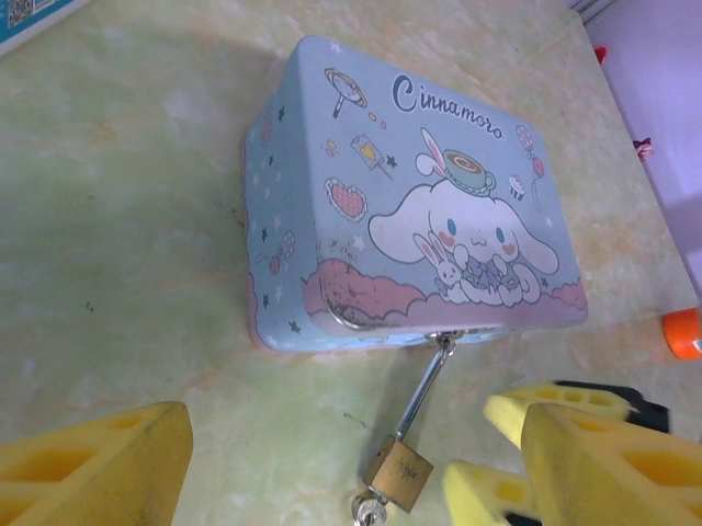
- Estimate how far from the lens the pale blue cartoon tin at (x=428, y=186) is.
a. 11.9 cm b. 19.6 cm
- b. 19.6 cm
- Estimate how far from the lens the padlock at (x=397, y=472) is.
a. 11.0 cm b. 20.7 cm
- b. 20.7 cm
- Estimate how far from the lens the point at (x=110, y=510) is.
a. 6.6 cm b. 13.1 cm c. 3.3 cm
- a. 6.6 cm
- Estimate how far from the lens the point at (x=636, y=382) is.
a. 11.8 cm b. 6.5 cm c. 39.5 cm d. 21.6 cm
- c. 39.5 cm
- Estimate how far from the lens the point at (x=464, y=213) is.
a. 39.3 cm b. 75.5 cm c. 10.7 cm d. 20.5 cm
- d. 20.5 cm
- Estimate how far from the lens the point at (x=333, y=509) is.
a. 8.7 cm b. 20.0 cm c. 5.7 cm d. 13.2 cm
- b. 20.0 cm
